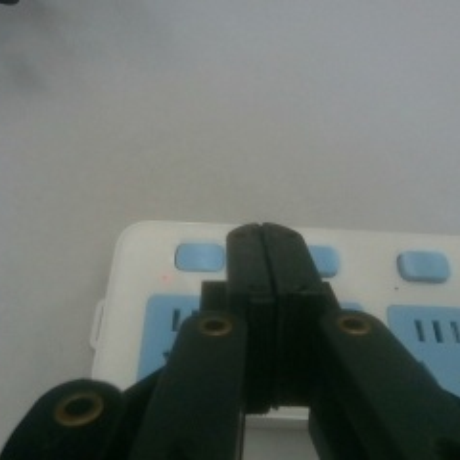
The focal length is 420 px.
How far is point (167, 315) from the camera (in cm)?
14.4
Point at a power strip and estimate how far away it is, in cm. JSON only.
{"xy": [459, 292], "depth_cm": 15.2}
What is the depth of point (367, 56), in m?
0.265
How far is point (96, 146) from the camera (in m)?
0.218
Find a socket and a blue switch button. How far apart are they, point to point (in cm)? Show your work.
Socket: pixel (439, 332), depth ≈ 14.4 cm
Blue switch button: pixel (422, 265), depth ≈ 15.5 cm
Gap across the image ≈ 2.3 cm
Depth gap = 15.5 − 14.4 = 1.1 cm
Straight-line distance = √(gap across the image² + depth gap²) = √(2.3² + 1.1²) = 2.5 cm
